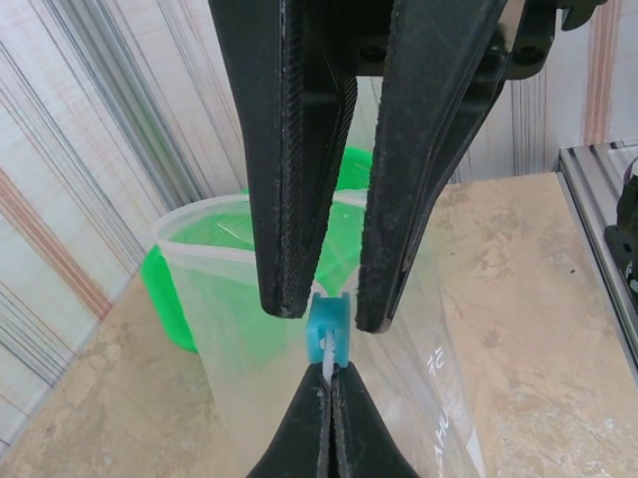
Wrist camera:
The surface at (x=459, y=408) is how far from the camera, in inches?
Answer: ~16.8 inches
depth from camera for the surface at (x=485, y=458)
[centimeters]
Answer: ~38.8 centimeters
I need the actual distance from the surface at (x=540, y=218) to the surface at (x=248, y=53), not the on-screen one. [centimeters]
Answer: ~61.6 centimeters
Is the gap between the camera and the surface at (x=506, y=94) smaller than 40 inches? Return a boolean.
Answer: True
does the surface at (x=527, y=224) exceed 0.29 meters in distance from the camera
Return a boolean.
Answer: True
